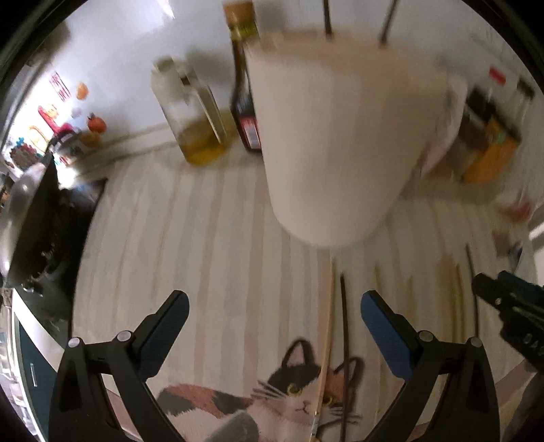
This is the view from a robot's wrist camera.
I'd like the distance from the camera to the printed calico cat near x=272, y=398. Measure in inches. The camera is 7.0 inches from the printed calico cat near x=272, y=398.
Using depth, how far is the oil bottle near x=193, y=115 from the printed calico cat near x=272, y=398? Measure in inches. Close to 14.6 inches.
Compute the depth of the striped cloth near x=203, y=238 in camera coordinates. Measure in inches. Estimated at 10.4 inches.
